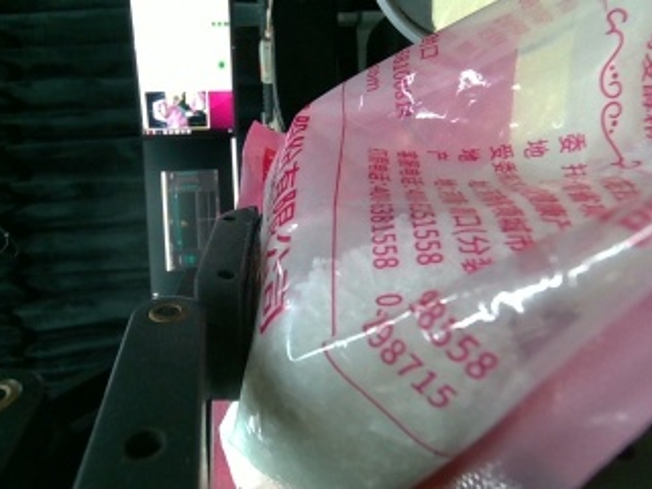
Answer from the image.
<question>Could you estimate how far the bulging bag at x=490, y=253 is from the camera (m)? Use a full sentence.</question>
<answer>The estimated depth of the bulging bag at x=490, y=253 from the camera is 0.08 meters.</answer>
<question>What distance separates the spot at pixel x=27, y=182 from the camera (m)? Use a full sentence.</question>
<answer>The spot at pixel x=27, y=182 has a depth from the camera of 2.70 meters.</answer>
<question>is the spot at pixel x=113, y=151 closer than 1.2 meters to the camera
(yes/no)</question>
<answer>No</answer>
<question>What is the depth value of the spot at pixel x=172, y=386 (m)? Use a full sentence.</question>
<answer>The spot at pixel x=172, y=386 has a depth from the camera of 0.06 meters.</answer>
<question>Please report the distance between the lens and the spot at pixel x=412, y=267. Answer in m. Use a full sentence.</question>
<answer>In camera coordinates, the spot at pixel x=412, y=267 has a depth of 0.08 meters.</answer>
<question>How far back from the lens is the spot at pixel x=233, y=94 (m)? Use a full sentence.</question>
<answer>The spot at pixel x=233, y=94 has a depth from the camera of 2.13 meters.</answer>
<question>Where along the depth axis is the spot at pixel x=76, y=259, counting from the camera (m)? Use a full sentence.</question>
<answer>Seen from the camera, the spot at pixel x=76, y=259 lies at a depth of 2.79 meters.</answer>
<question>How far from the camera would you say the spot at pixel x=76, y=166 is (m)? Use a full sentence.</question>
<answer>The camera depth at the spot at pixel x=76, y=166 is 2.73 meters.</answer>
